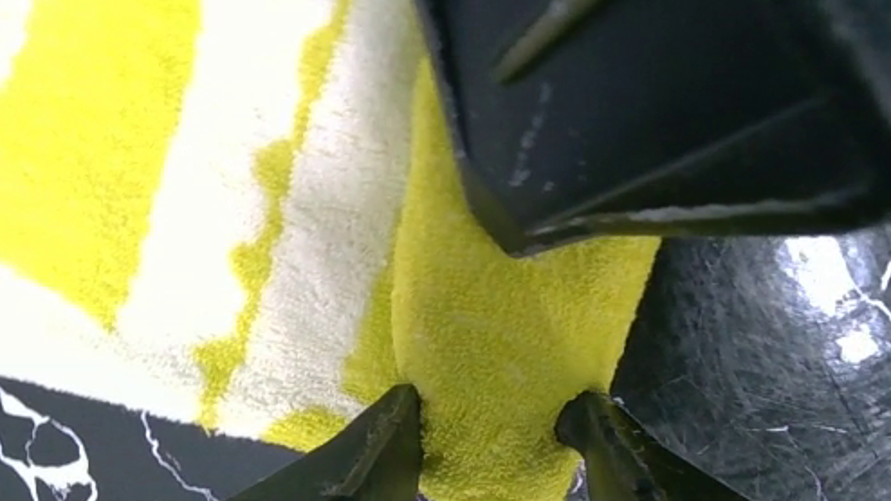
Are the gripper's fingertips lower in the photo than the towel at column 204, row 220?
Yes.
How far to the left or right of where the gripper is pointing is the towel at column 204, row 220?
The left/right gap between the gripper fingers and the towel at column 204, row 220 measures 2.3 in to the left.
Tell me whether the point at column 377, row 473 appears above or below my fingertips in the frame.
In the frame, the point at column 377, row 473 is below the fingertips.
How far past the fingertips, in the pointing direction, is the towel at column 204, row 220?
Ignoring sideways offset, the towel at column 204, row 220 is ahead of the fingertips along the gripper's pointing direction by 0.8 in.
